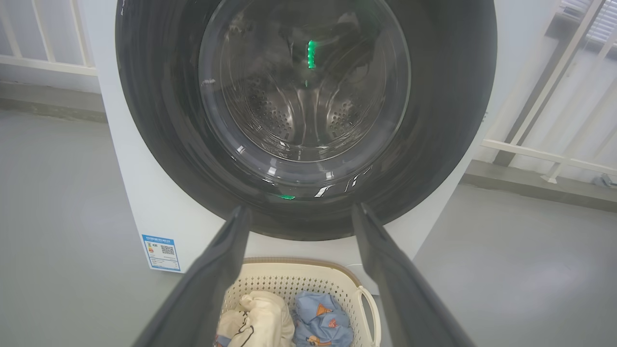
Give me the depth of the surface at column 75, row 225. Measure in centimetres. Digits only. 63.6
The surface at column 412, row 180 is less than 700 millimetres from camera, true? yes
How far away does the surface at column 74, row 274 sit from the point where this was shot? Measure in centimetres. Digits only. 52.2
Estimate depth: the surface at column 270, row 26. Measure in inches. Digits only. 12.3
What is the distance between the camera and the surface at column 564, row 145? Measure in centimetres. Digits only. 129.5
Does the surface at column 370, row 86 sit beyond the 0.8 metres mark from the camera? no
